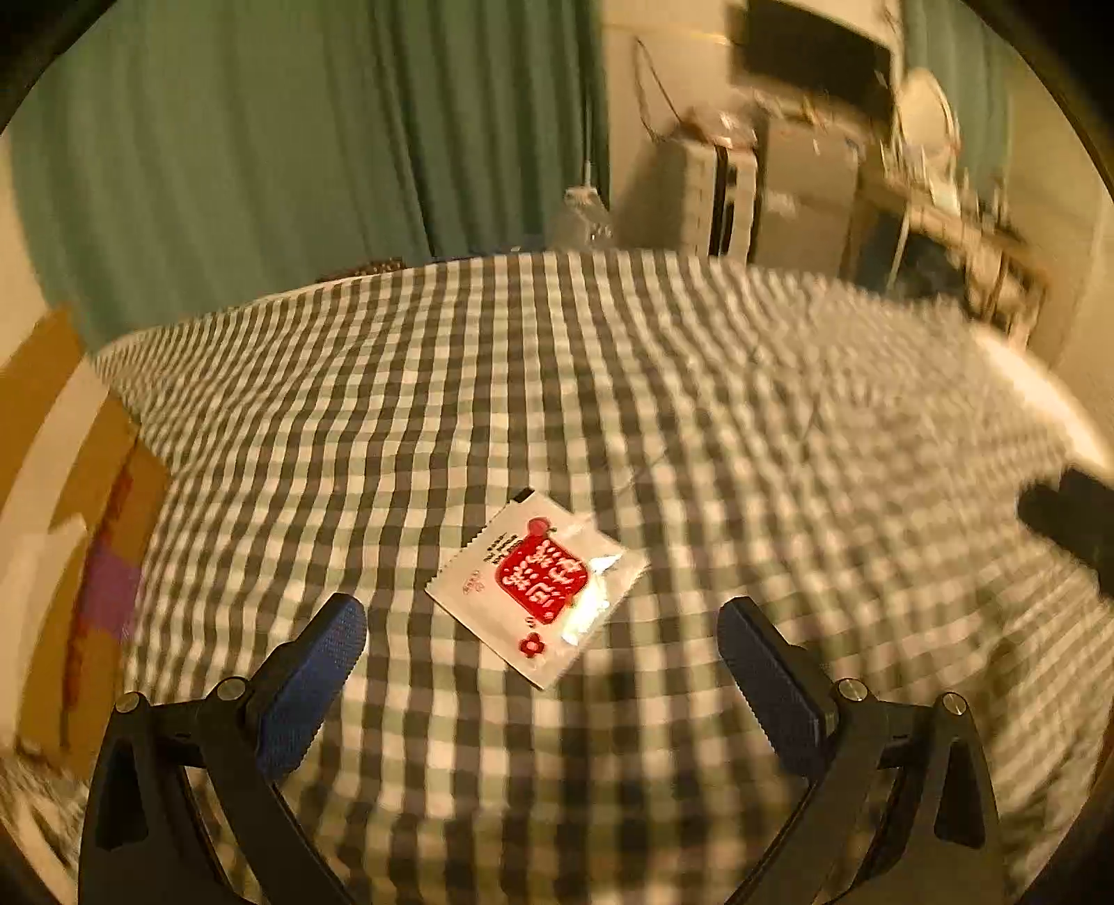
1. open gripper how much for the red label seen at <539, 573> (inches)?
It's about 1.2 in across.
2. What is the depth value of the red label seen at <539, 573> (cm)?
Looks like 16.1 cm.
